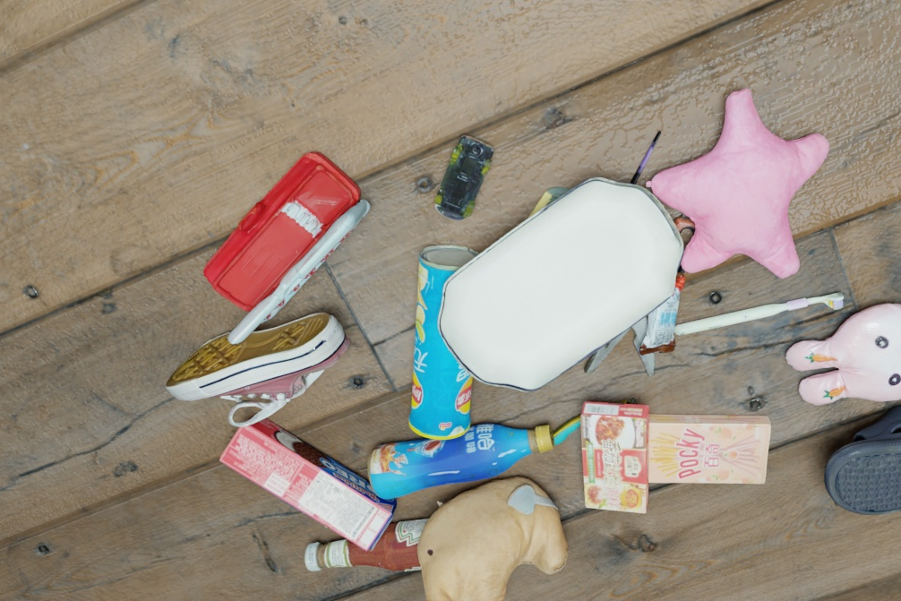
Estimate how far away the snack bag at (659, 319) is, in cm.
90.9
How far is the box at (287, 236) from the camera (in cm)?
86.6
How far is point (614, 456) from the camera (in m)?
0.945
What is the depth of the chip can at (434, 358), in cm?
91.7
